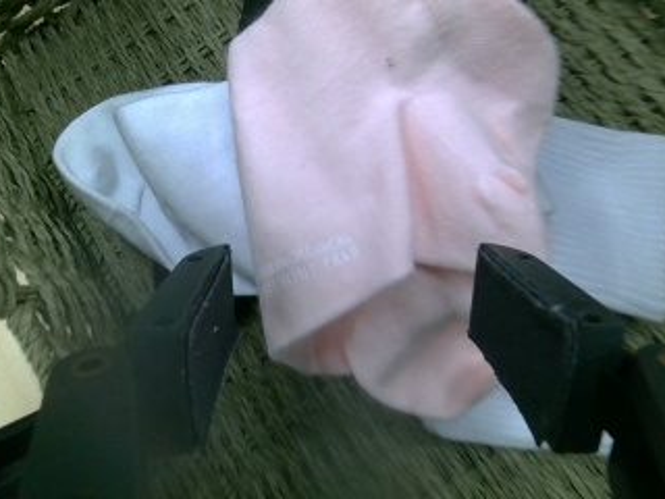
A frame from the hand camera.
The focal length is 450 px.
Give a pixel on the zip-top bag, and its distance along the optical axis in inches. No zip-top bag visible.
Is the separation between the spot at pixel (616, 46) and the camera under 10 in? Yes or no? Yes.
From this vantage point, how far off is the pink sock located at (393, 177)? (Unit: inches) 4.8
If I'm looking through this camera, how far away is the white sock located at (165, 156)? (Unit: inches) 6.0
